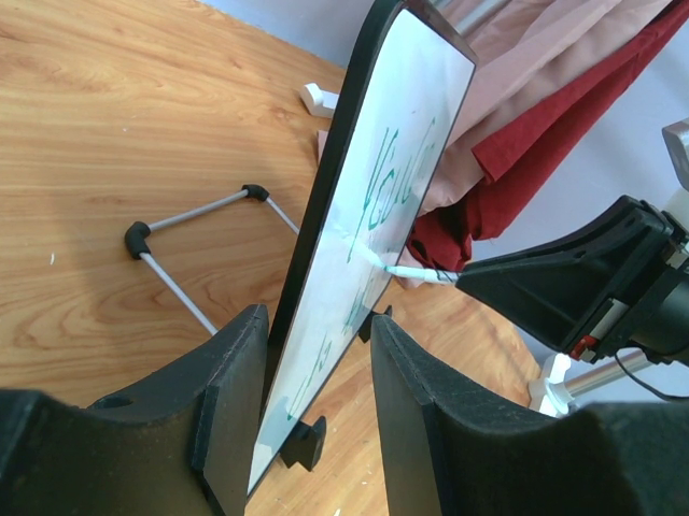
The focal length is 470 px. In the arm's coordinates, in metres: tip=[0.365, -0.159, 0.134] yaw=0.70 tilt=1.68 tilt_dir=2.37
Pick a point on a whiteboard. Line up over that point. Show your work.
Whiteboard: at (393, 74)
Where the gripper would land: (309, 326)
Error right in the picture ≈ -0.030 m (measured in the arm's xy plane; from this camera angle, the point appears right of the landing spot)
Error up in the picture ≈ 0.031 m
Picture right, in the arm's axes = (cos(yaw), sin(yaw)) = (cos(0.70), sin(0.70)) = (0.765, 0.644)
Picture up, in the arm's axes = (-sin(yaw), cos(yaw)) = (-0.644, 0.765)
Move = error right × picture right + error up × picture up = -0.030 × (0.765, 0.644) + 0.031 × (-0.644, 0.765) = (-0.043, 0.004) m
Goal = tip + move = (0.365, -0.159) + (-0.043, 0.004) = (0.322, -0.155) m
Length of the move = √((-0.043)² + 0.004²) = 0.043 m
Lined up before moving (within 0.02 m)? 0.043 ≥ 0.02, so no
